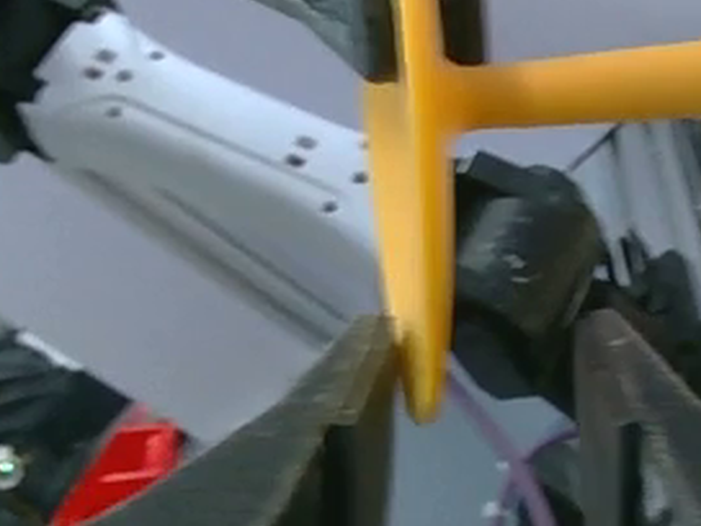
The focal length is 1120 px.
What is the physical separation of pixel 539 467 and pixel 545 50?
29.8 cm

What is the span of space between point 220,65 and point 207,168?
0.282 m

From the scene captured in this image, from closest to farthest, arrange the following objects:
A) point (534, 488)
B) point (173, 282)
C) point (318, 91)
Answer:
point (534, 488)
point (318, 91)
point (173, 282)

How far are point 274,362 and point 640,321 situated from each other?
0.557 metres

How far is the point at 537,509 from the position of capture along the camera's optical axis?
0.556m

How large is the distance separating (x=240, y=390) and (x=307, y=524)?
0.989 meters

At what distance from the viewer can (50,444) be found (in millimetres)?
1681

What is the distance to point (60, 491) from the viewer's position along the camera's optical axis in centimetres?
166.5

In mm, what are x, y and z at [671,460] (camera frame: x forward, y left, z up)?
(89, -26, -16)

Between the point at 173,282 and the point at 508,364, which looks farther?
the point at 173,282

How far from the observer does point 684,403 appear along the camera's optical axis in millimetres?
105

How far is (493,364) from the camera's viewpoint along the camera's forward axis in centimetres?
48.5

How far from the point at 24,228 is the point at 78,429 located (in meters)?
0.768

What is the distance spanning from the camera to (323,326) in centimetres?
86.5

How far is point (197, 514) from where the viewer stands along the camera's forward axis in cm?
8.3

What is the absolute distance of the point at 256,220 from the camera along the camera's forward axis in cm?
52.2

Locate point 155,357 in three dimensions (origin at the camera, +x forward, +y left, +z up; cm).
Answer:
(105.3, 17.2, -8.4)

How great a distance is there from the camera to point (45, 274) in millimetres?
1010

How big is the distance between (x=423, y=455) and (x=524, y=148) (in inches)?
8.97

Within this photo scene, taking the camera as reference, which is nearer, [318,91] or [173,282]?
[318,91]

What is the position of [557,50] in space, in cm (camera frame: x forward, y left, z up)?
(74.4, -14.1, 14.4)

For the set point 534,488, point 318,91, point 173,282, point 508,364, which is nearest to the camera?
point 508,364
